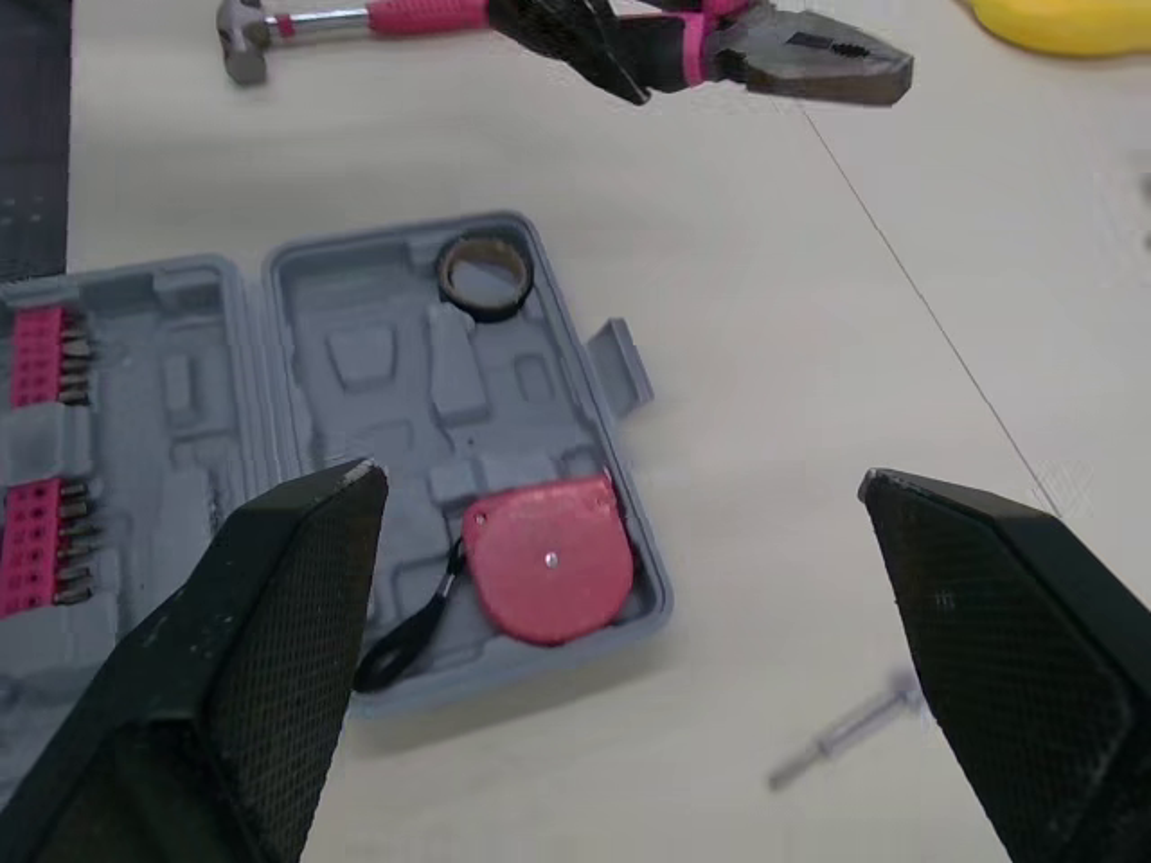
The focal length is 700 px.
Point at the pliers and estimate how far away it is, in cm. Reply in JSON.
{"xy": [804, 54], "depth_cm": 19.1}
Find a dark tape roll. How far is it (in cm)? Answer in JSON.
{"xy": [500, 250], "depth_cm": 31.4}
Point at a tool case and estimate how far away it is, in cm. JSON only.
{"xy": [234, 387], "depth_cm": 27.1}
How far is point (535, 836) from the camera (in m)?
0.22
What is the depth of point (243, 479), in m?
0.25
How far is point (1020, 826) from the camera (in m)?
0.07
